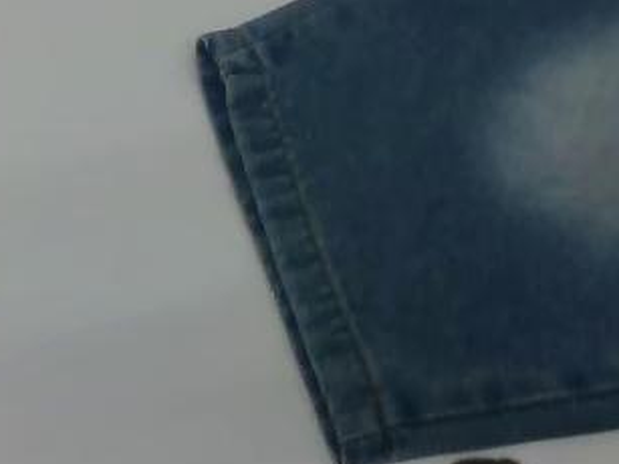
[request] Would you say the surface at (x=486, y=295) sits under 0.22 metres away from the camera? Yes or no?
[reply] No.
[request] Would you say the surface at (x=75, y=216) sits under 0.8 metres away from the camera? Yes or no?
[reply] Yes.
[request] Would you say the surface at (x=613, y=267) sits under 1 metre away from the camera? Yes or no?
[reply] Yes.
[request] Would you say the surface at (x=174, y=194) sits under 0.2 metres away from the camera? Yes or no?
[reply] No.
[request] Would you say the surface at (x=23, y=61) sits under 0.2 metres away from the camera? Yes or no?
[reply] No.
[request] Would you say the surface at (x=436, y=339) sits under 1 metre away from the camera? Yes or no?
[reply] Yes.
